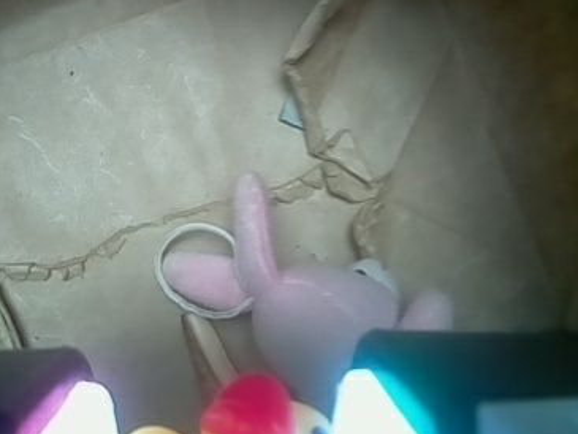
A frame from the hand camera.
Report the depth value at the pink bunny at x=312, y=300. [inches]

5.3 in

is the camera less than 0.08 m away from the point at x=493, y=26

no

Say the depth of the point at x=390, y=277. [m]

0.163 m

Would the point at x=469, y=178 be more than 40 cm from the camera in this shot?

no

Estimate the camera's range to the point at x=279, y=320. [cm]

13.5 cm

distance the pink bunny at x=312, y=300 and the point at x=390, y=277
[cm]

3.8 cm

